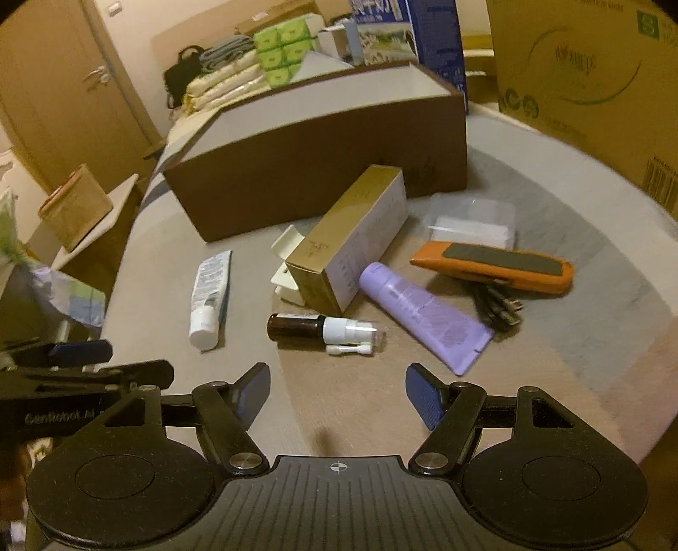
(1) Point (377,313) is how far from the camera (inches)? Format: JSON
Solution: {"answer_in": 10.2}
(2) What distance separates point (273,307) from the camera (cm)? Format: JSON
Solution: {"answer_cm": 29.1}
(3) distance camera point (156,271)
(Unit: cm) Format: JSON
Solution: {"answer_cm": 38.8}
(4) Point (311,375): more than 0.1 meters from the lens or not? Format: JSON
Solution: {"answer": true}
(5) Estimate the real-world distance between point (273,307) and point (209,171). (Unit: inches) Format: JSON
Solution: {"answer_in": 6.6}
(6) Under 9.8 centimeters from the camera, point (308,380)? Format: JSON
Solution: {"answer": false}
